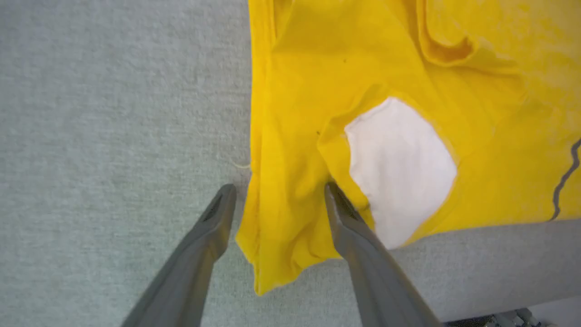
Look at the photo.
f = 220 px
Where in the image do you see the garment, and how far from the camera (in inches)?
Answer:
294,114, 4.1 inches
